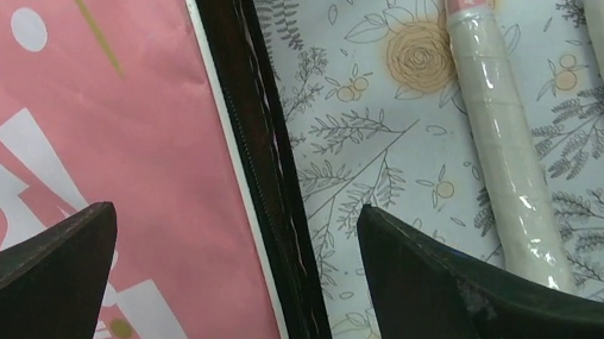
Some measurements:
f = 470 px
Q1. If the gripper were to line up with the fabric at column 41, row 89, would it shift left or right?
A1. Going by the photo, left.

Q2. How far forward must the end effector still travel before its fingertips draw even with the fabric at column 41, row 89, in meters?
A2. 0.055 m ahead.

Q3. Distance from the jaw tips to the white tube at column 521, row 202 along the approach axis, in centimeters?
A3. Looks like 5.0 cm.

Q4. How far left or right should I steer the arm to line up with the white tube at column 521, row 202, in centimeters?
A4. Should be 14.0 cm right.

